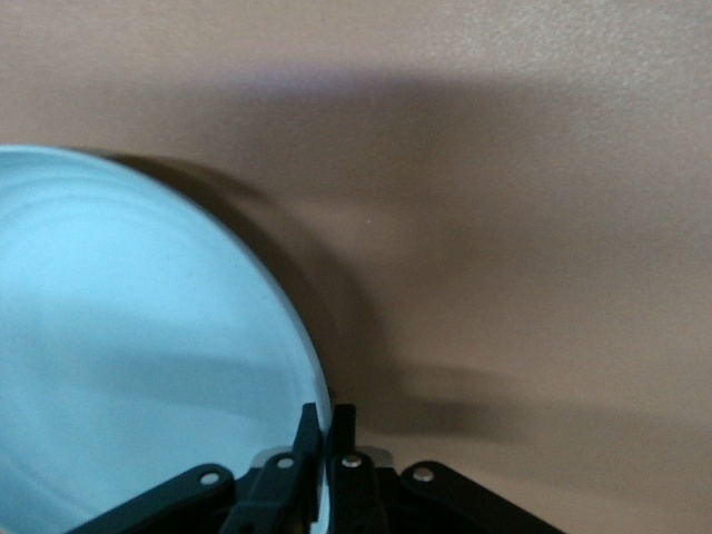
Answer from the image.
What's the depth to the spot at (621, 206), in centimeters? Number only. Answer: 11.7
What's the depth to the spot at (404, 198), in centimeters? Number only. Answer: 13.0
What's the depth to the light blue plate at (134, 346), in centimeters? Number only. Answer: 17.5
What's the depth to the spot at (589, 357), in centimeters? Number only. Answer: 13.5
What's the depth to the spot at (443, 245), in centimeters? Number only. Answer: 13.2
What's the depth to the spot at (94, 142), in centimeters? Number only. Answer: 14.6
